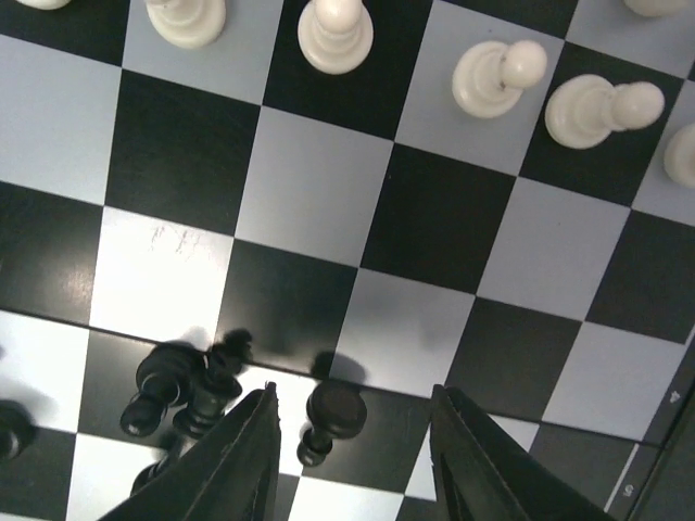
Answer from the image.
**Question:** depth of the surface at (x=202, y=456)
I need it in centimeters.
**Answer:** 6.1 cm

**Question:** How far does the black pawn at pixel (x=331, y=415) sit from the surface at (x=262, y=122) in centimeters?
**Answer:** 7.2 cm

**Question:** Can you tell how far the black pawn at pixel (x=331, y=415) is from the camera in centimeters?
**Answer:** 10.5 cm

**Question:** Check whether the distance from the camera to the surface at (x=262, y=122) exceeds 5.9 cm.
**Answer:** yes

